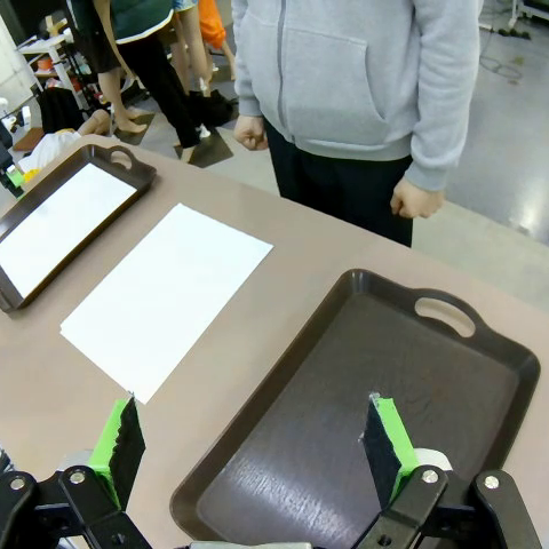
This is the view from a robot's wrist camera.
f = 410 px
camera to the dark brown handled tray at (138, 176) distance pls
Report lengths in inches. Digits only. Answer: 31.1
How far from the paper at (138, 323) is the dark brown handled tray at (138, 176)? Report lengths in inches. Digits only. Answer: 13.6
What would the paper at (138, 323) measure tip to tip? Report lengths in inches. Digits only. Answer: 11.6
